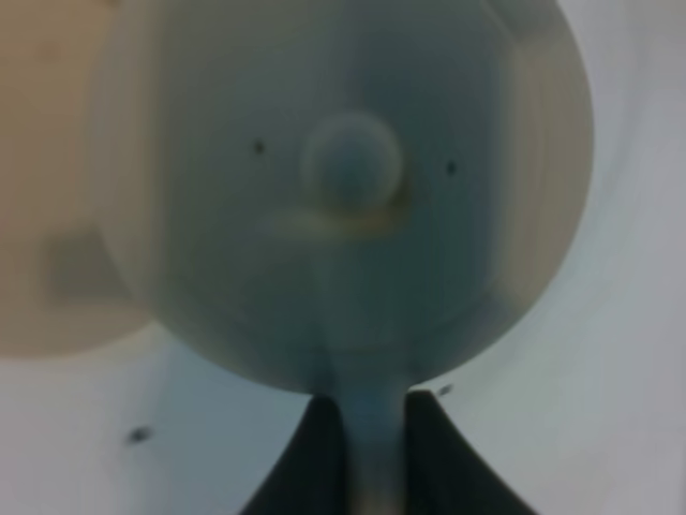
Measured from the camera, the farther of the surface at (x=25, y=65) and the surface at (x=462, y=471) is the surface at (x=25, y=65).
The depth of the surface at (x=85, y=437) is 9.6 inches.
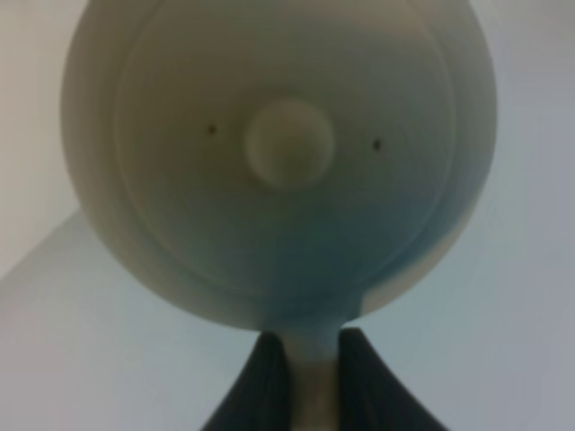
Measured from the camera, the farther of the surface at (x=252, y=409) and the surface at (x=331, y=365) is the surface at (x=331, y=365).
The depth of the surface at (x=390, y=403) is 3.4 inches.
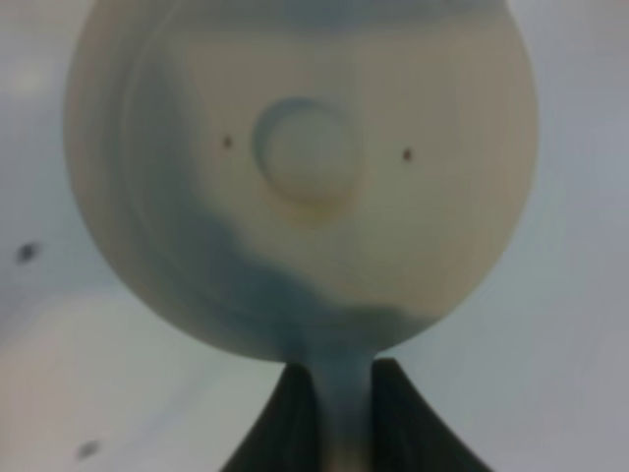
The depth of the surface at (x=409, y=422) is 3.6 inches.
